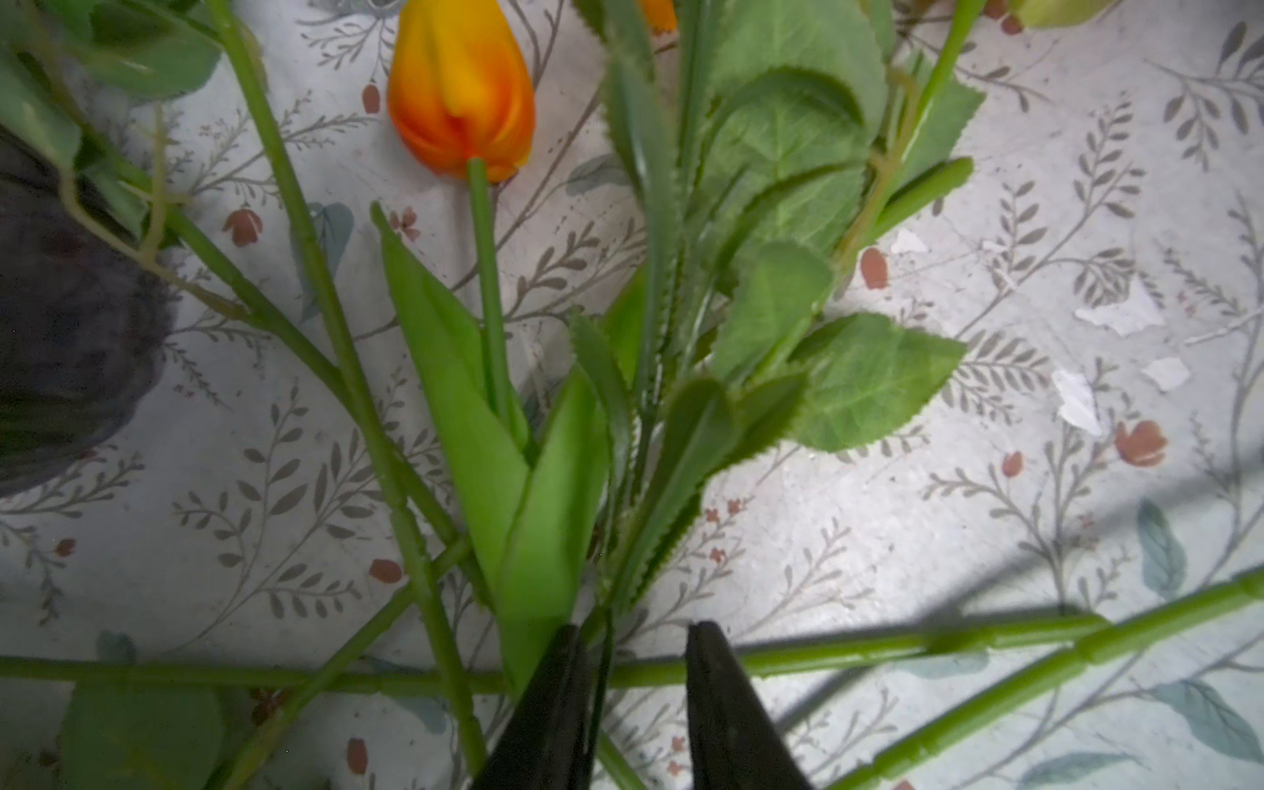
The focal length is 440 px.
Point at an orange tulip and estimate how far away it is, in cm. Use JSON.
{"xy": [458, 91], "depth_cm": 10.3}
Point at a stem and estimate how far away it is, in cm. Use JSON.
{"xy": [423, 582], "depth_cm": 11.2}
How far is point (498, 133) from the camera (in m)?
0.110
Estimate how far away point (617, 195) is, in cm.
12.5
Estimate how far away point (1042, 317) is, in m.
0.116
